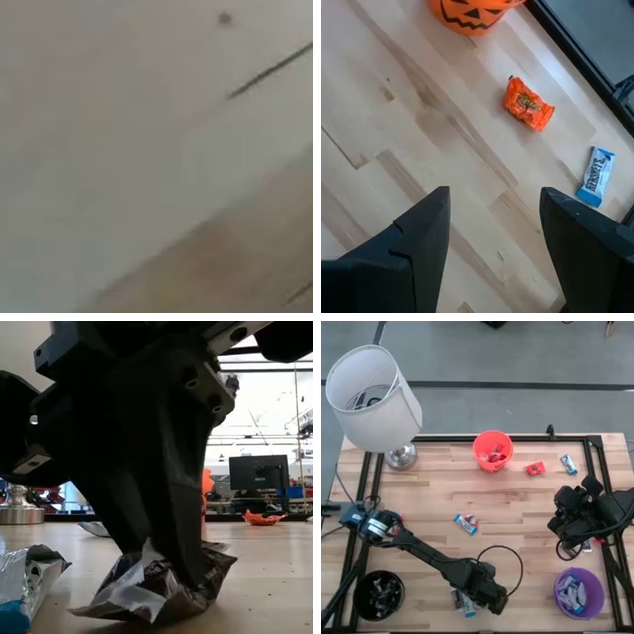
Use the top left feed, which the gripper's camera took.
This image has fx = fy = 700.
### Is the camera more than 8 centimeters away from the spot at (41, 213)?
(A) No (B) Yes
B

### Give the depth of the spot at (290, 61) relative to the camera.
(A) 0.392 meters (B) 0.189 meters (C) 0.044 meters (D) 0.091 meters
D

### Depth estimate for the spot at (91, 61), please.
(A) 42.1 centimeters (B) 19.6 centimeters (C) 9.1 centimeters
C

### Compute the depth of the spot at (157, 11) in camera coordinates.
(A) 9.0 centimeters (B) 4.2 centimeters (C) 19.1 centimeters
A

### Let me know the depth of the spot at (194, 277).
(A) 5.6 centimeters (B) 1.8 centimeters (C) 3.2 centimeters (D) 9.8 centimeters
D

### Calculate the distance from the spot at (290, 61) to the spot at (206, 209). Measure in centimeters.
2.3 centimeters

